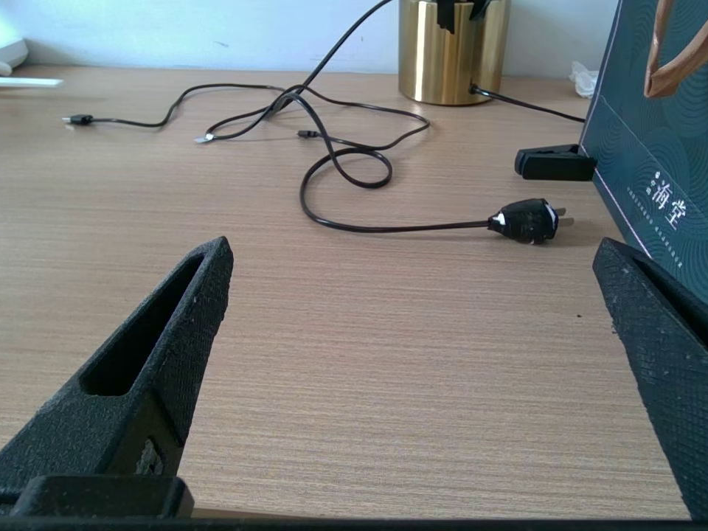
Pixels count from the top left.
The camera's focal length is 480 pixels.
<question>Along the viewing direction, how far away is the spot at pixel (63,140)?</question>
<answer>45.9 centimeters.</answer>
<question>Can you measure the chunky plug seen at (526,220) to the spot at pixel (637,341)?</question>
<answer>21.0 centimeters.</answer>
<question>Give me the depth of the chunky plug seen at (526,220).</question>
<answer>29.7 centimeters.</answer>
<question>What margin of depth does the spot at pixel (32,95) have over the spot at pixel (597,96)?</question>
<answer>18.7 centimeters.</answer>
<question>How far does the spot at pixel (637,341) lie from the point of view of this shot?</question>
<answer>9.8 centimeters.</answer>
